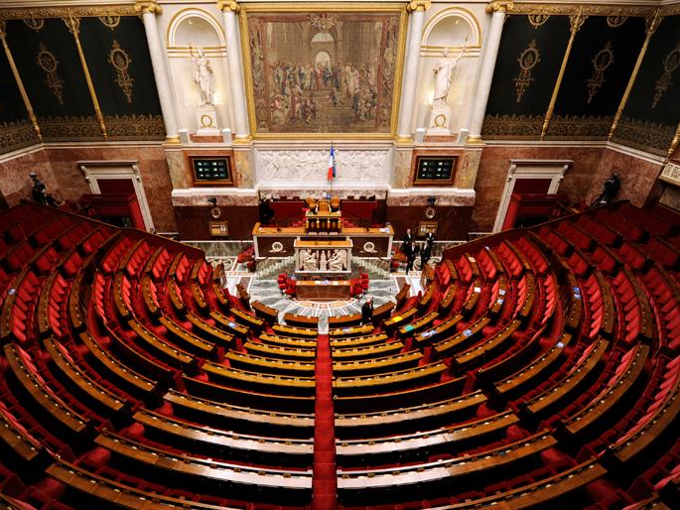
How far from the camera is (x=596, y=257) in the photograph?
1034 cm

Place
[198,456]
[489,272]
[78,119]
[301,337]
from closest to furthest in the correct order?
[198,456] → [301,337] → [489,272] → [78,119]

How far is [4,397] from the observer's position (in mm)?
4786

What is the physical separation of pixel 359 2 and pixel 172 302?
11.4m

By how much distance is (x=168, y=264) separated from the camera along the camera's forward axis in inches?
424

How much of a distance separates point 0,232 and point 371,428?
12.4 metres

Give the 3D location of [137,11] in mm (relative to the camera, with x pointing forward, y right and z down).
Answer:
(11504, -6964, -8342)

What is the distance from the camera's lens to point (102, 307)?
7.88 metres

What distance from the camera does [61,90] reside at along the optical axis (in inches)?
489

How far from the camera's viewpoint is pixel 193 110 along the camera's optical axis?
13238mm

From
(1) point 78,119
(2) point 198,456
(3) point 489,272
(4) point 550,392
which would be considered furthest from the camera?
(1) point 78,119

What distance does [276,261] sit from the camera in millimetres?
13772

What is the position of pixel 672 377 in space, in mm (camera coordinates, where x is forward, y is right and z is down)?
(5749, 5146, 1908)

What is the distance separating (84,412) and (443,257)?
1099 cm

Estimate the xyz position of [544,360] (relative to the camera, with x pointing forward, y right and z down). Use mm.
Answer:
(6444, 3616, 1885)

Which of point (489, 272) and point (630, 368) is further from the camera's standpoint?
point (489, 272)

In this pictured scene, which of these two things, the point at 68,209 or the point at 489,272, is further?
the point at 68,209

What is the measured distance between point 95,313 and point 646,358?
10745mm

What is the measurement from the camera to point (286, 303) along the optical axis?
1141cm

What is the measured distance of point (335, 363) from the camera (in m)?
6.90

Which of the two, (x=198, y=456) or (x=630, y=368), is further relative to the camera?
(x=630, y=368)

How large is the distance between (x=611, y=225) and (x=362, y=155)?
8943mm

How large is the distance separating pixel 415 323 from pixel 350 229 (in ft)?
19.0
